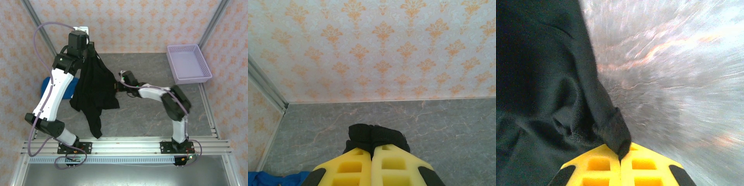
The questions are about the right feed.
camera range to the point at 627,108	0.174 m.
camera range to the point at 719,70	0.140 m.
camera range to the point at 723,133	0.125 m.
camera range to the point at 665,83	0.161 m.
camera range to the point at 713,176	0.120 m.
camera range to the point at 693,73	0.151 m.
